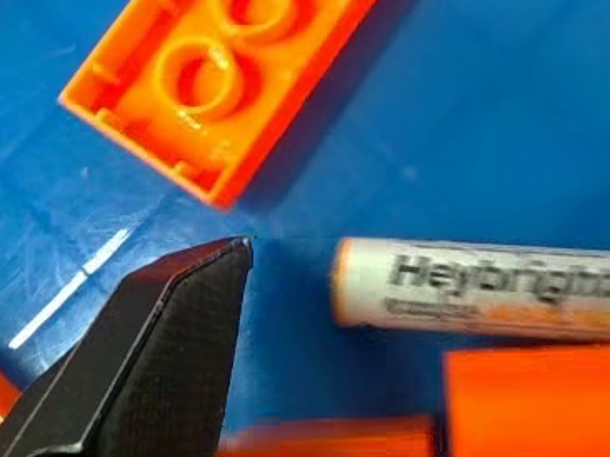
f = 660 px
In the actual world, point (572, 44) is how far from point (182, 274)?
[A] 74 millimetres [B] 36 millimetres [C] 154 millimetres [D] 320 millimetres
Answer: A
Estimate the real-world distance between point (609, 47) and point (49, 339).
[A] 24 millimetres [B] 108 millimetres [C] 51 millimetres [D] 11 millimetres
Answer: B
How far do you reckon point (362, 407) is from point (232, 169)?
[A] 94 millimetres [B] 43 millimetres
Answer: B
Give the depth of point (362, 407) relative to the camera.
[A] 427 millimetres [B] 213 millimetres [C] 106 millimetres
Answer: C
